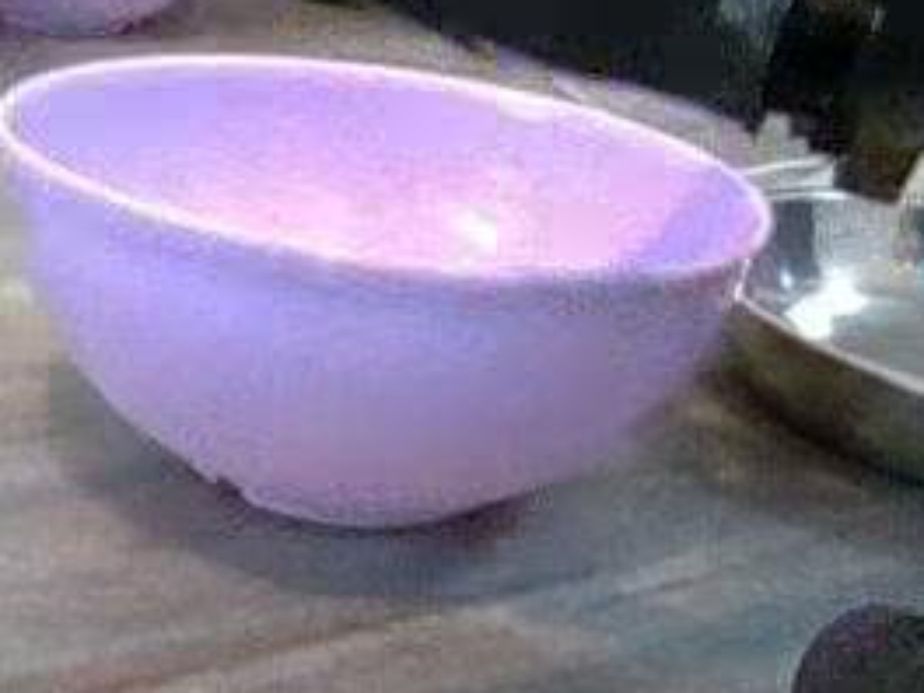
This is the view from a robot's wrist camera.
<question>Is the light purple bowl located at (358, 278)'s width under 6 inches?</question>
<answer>yes</answer>
